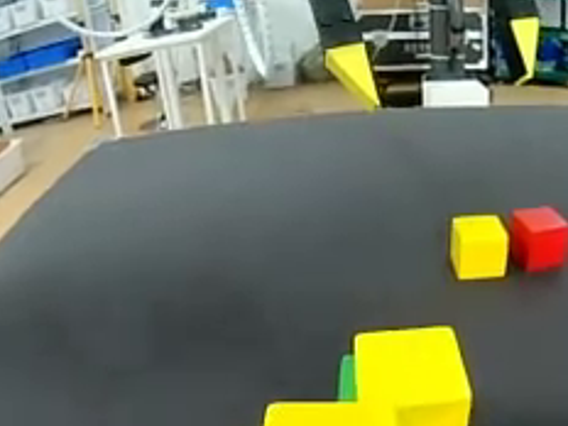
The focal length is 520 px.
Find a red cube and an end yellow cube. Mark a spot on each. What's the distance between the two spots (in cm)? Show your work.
Red cube: at (542, 236), depth ~ 31.7 cm
End yellow cube: at (476, 236), depth ~ 31.5 cm
Difference in the image plane ~ 4.5 cm
Depth difference = 31.7 - 31.5 = 0.2 cm
Straight-line distance = sqrt(difference in the image plane**2 + depth difference**2) = sqrt(4.5**2 + 0.2**2) = 4.5 cm
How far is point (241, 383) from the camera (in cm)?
26.0
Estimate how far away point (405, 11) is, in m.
3.39
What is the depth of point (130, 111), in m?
3.68
